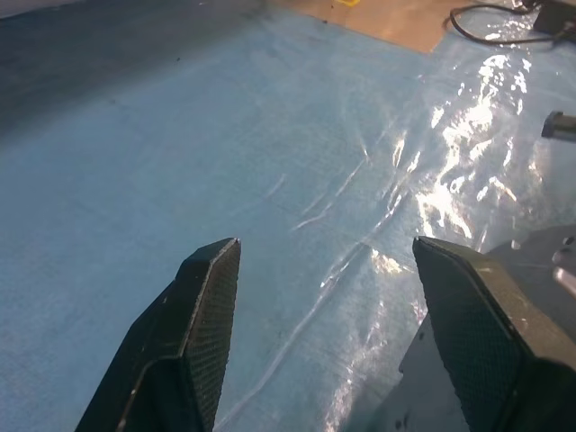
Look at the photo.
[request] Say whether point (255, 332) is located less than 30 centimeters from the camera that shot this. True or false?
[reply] True
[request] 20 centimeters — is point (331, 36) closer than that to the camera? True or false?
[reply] False
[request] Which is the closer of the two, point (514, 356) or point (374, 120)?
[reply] point (514, 356)
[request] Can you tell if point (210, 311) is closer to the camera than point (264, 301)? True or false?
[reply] True
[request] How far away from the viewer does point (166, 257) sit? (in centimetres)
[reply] 19.8
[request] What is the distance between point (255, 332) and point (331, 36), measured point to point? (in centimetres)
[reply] 40.5
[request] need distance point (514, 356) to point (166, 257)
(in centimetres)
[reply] 17.6
